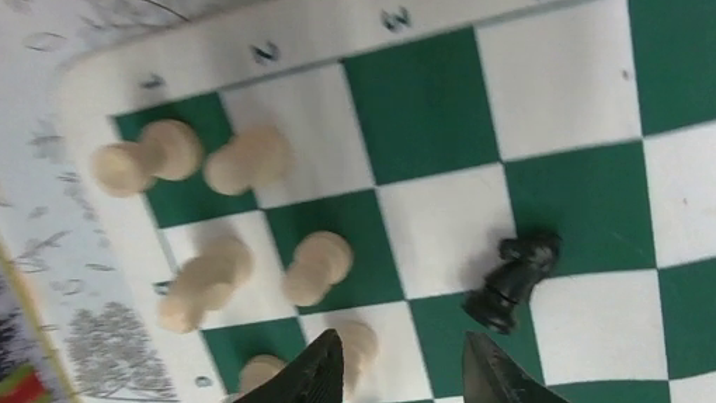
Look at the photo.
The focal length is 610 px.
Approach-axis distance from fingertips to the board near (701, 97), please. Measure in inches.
Still 2.0in.
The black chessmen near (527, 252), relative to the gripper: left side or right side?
right
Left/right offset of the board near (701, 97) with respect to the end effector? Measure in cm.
About 7.5cm to the right, I think.
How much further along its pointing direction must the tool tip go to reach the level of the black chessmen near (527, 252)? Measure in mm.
The black chessmen near (527, 252) is 32mm ahead.
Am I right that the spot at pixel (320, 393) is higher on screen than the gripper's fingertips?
No.
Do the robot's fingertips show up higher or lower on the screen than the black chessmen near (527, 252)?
In the image, the robot's fingertips appear lower than the black chessmen near (527, 252).
